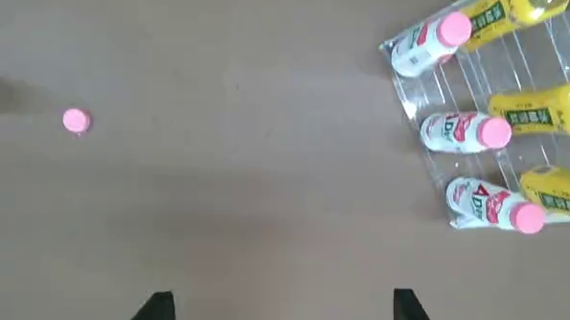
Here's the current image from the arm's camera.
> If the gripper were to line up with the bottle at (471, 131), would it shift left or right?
Right
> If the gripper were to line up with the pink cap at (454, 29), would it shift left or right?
Right
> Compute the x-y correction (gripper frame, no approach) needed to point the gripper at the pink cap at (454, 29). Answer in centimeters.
Right by 18.5 centimeters / up by 18.1 centimeters
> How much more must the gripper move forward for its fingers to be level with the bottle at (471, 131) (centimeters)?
Around 33.9 centimeters
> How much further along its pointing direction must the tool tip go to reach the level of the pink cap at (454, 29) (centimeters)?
Around 31.6 centimeters
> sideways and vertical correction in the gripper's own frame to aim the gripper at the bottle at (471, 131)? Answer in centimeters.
Right by 22.3 centimeters / up by 5.6 centimeters
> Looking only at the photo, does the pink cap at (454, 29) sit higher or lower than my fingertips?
Higher
